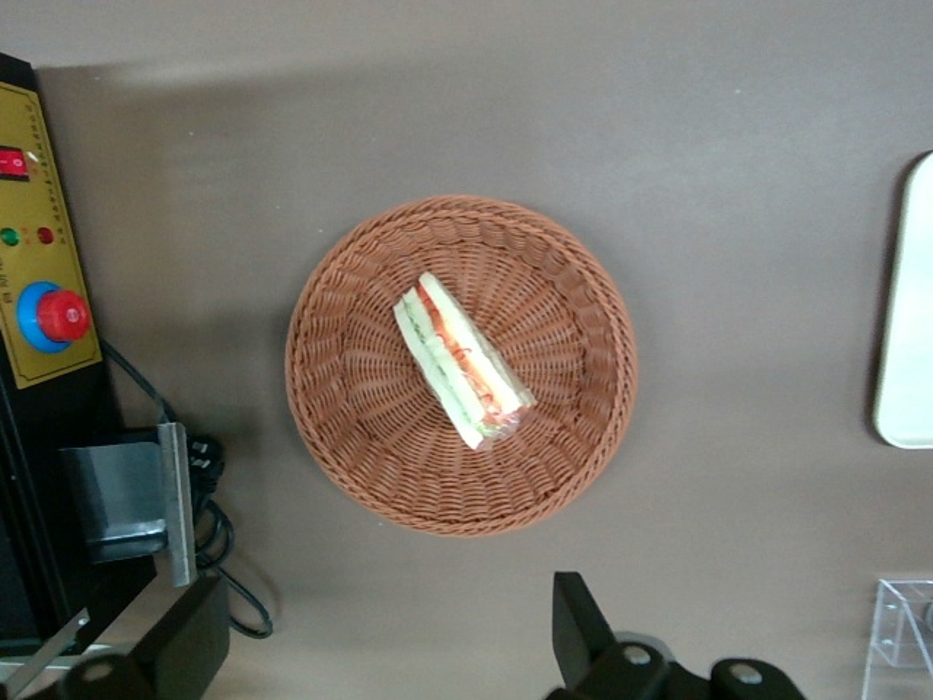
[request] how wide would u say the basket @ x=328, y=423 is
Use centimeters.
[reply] ~29.3 cm
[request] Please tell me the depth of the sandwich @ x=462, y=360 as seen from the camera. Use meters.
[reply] ~0.424 m
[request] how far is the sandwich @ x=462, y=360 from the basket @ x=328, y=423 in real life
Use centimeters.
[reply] ~15.4 cm
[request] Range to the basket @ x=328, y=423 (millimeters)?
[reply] ~502 mm
